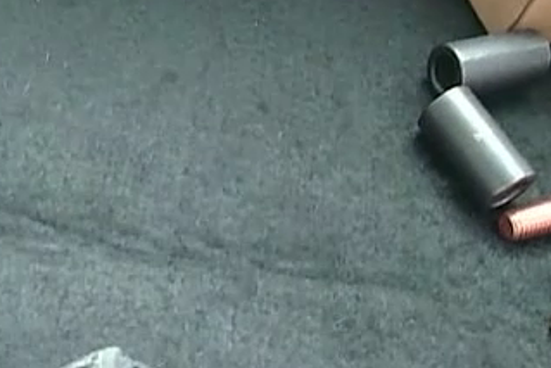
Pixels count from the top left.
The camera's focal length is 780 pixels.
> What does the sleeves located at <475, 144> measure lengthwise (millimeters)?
I'd say 35 mm.
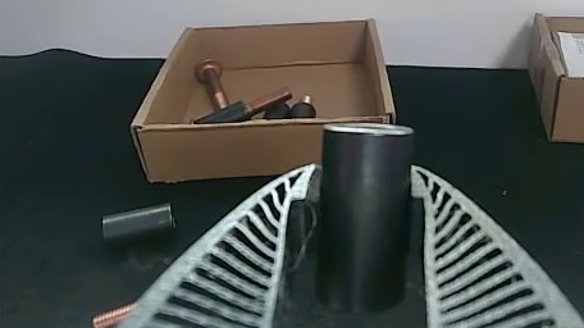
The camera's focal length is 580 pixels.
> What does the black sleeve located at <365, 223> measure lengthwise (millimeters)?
I'd say 38 mm.
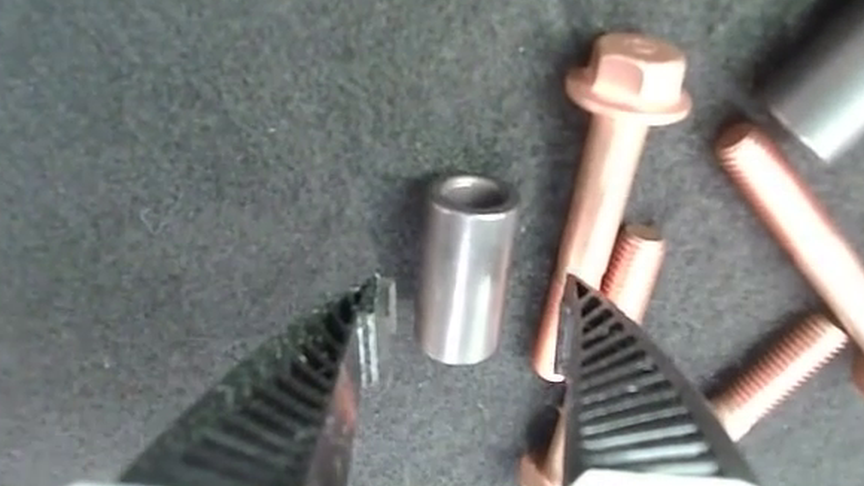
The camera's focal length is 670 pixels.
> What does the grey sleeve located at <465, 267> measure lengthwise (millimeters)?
I'd say 40 mm.
